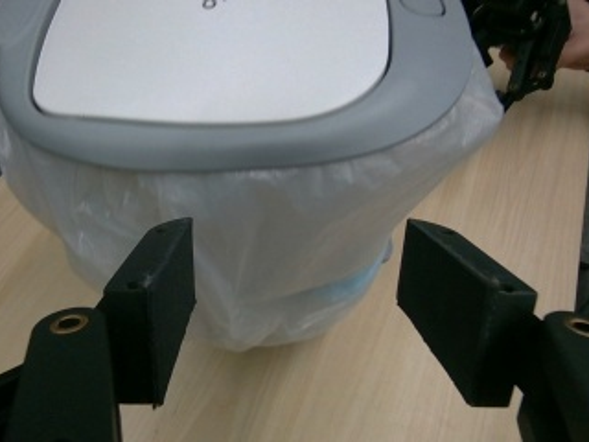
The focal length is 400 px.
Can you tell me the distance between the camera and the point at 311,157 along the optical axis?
144 mm

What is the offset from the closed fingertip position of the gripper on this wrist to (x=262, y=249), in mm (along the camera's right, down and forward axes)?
(-15, 5, 58)

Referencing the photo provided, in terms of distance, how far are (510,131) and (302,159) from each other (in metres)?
0.420

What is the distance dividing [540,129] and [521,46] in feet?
0.442

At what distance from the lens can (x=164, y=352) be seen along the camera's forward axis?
0.075 meters

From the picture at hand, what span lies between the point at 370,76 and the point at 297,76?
0.028m

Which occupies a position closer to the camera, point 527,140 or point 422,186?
point 422,186

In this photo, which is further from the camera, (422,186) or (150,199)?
(422,186)

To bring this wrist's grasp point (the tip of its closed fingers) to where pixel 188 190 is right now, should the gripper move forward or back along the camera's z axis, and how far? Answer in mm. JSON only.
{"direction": "forward", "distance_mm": 31}

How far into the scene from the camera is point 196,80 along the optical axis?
0.152 m

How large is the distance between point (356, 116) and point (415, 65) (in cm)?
3.8

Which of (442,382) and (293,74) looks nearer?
(293,74)

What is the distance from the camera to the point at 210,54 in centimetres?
15.9

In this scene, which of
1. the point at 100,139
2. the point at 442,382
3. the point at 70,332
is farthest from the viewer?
the point at 442,382

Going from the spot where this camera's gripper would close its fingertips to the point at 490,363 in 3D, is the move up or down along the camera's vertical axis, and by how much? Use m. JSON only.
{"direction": "down", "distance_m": 0.019}

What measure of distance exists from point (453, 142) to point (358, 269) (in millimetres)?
90

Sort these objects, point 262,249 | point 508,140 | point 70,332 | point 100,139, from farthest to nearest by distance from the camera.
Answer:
1. point 508,140
2. point 262,249
3. point 100,139
4. point 70,332

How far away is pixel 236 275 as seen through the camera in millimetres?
178

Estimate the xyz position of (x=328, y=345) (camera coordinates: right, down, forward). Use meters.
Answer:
(0.029, 0.108, 0.350)

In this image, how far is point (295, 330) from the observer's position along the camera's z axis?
0.853ft

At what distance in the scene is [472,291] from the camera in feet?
0.256

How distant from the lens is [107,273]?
179 mm

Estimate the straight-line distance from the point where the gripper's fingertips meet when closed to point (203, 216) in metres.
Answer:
0.053

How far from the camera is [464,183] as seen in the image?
0.440m

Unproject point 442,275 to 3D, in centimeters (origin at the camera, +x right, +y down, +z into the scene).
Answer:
(3.1, 1.1, 8.7)

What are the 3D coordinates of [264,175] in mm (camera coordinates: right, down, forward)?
(-11, -16, 145)

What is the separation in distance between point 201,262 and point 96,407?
11.9 cm
